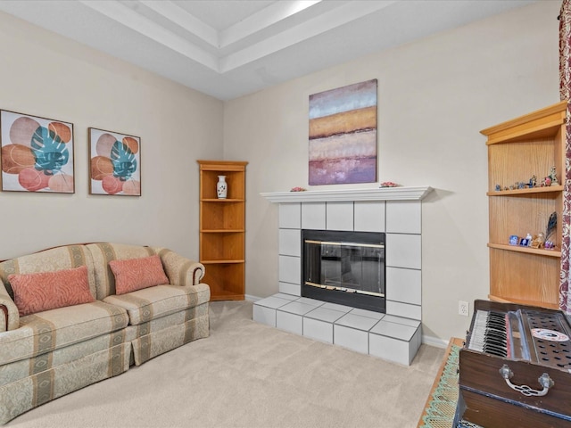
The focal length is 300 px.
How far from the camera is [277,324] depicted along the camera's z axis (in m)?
3.07

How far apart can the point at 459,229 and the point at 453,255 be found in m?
0.23

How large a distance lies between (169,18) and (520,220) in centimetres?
337

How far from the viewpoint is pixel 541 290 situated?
84.4 inches

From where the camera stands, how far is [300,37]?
111 inches

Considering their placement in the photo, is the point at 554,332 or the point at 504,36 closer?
the point at 554,332

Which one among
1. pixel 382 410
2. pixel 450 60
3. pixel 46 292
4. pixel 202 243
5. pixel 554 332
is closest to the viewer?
pixel 554 332

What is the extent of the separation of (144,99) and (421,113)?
2.89 meters

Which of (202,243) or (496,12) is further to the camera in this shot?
(202,243)

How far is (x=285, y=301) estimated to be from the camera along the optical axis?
3.36 meters

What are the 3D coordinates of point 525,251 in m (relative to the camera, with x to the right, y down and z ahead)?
(1.62, 0.26, 2.04)

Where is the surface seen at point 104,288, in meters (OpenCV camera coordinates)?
(-1.60, 0.66, 2.69)

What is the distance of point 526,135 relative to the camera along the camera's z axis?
6.77ft

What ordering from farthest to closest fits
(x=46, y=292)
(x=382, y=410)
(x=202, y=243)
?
(x=202, y=243), (x=46, y=292), (x=382, y=410)

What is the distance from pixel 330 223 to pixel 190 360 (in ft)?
6.12

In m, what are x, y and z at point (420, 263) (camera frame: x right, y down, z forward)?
(1.24, 0.46, 2.79)

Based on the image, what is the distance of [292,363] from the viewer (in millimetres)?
2359

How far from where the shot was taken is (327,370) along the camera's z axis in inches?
88.7

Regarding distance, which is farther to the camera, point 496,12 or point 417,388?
point 496,12

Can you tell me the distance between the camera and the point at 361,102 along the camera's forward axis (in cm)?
311

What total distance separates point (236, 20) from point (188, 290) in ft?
8.63

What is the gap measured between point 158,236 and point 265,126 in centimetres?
188

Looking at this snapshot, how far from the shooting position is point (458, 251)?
262cm
